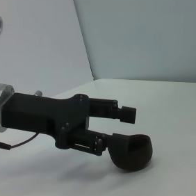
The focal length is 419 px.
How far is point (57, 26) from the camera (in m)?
0.973
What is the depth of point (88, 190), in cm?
46.0
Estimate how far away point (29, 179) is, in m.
0.531
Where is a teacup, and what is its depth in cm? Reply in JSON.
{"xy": [129, 150], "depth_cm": 46.2}
